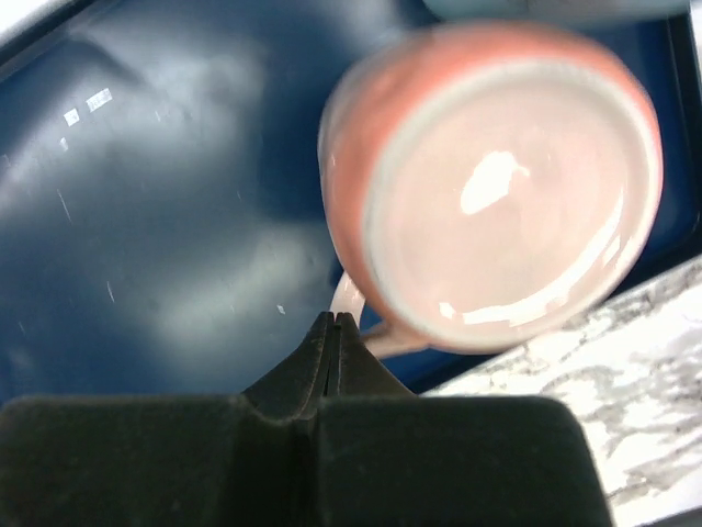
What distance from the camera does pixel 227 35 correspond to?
15.5 cm

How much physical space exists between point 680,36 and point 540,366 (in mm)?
164

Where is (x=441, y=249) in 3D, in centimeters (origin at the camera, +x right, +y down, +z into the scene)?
(2.1, -0.4, 10.5)

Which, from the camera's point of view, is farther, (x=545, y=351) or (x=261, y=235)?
(x=545, y=351)

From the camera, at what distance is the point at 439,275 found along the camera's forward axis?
0.11 metres

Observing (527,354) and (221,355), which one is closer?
(221,355)

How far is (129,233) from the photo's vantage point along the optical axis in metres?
0.18

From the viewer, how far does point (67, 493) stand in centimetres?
3.0

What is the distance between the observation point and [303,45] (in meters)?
0.16

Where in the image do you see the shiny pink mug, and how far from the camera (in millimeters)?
(500, 198), 102 millimeters

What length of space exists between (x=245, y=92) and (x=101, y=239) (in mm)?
88

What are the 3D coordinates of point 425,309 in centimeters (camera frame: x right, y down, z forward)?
(1.8, 1.1, 10.9)

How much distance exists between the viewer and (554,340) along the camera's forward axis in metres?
0.23

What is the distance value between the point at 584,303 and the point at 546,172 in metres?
0.04

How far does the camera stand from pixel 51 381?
0.691 feet

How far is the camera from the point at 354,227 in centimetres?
10.2

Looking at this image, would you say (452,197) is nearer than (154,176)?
Yes

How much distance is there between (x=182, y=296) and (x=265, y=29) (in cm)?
11.9
